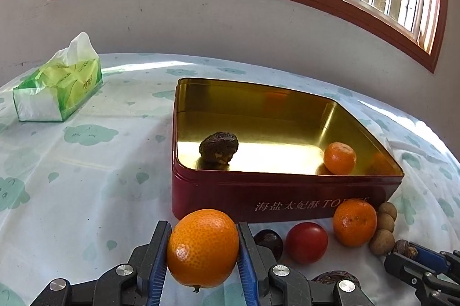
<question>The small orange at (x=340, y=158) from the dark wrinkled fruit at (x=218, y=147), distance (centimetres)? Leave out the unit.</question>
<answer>13.7</answer>
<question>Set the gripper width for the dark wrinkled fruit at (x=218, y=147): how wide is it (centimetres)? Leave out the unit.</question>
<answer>3.5</answer>
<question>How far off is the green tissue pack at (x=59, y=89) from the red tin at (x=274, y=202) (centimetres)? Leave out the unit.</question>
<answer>27.3</answer>
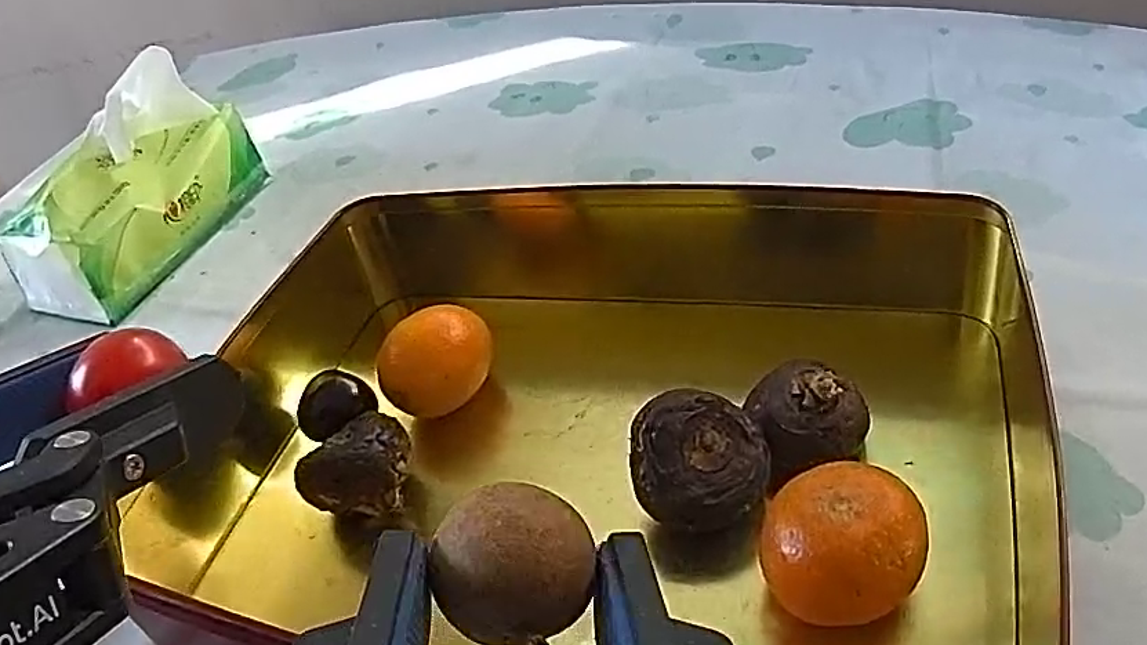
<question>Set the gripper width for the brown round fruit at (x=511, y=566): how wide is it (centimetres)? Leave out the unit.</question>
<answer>2.4</answer>
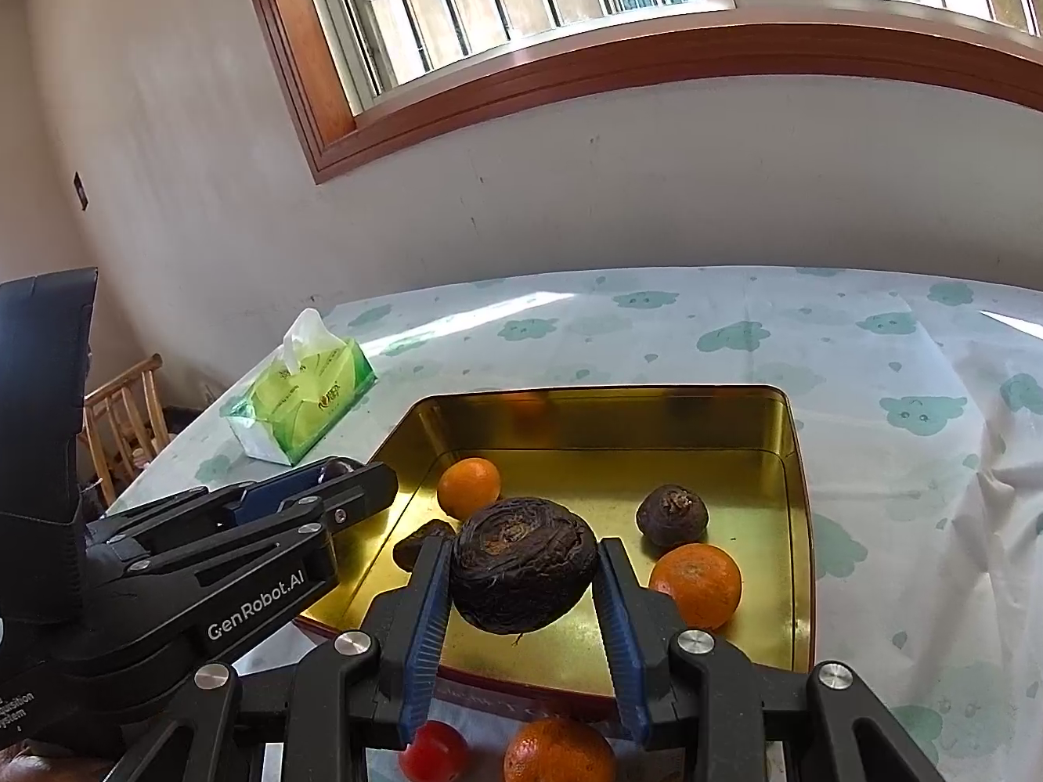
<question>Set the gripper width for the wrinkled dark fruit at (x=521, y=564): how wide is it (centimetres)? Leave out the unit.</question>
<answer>3.5</answer>
